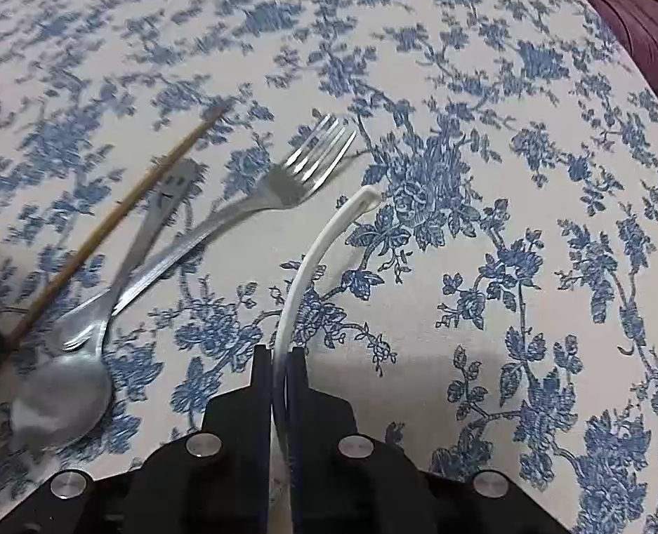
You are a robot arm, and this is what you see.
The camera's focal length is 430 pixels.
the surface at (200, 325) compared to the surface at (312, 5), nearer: surface at (200, 325)
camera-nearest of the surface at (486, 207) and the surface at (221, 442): surface at (221, 442)
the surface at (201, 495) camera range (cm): 6.8
